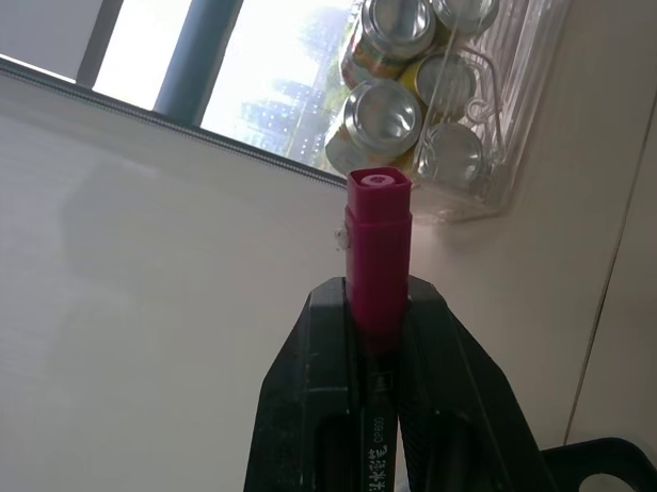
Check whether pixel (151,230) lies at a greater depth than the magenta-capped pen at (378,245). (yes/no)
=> yes
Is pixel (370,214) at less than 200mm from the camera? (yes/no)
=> yes
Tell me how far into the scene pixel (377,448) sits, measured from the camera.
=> approximately 8.0cm
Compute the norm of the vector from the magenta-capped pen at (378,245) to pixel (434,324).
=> approximately 1.7cm
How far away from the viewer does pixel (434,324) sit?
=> approximately 7.2cm
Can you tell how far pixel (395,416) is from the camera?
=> approximately 7.9cm
